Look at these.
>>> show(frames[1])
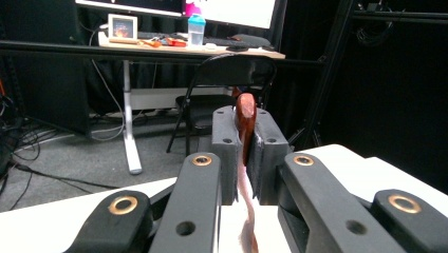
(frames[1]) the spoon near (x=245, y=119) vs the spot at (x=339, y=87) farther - the spot at (x=339, y=87)
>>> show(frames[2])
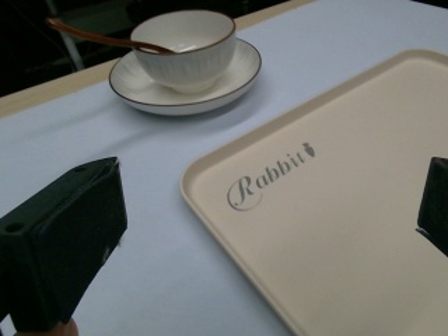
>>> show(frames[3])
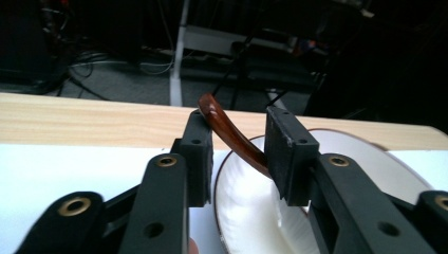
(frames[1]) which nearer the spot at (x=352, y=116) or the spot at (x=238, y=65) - the spot at (x=238, y=65)
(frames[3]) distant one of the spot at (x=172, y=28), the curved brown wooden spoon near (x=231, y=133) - the spot at (x=172, y=28)
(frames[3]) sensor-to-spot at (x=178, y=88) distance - 1.44 m
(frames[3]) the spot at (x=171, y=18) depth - 1.58 m
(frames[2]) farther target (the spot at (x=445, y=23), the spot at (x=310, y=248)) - the spot at (x=445, y=23)
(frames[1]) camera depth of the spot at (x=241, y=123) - 0.10 m
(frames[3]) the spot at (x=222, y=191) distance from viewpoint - 0.18 m
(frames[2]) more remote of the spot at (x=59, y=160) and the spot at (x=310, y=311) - the spot at (x=59, y=160)
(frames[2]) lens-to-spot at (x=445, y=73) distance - 0.35 m
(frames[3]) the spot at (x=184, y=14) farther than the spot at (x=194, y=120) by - 1.17 m
